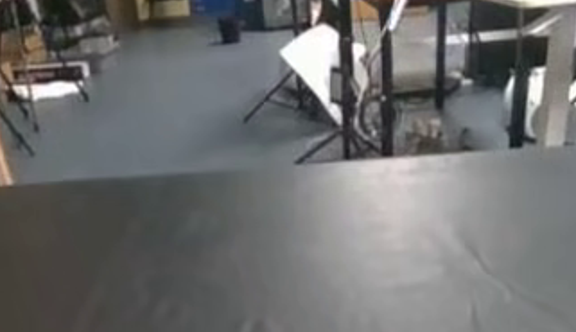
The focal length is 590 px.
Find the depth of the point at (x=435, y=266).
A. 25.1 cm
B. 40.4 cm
B. 40.4 cm

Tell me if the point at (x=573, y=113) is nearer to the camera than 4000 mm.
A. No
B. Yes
B. Yes

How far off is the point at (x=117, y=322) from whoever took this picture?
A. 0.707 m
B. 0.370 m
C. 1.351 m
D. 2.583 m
B. 0.370 m

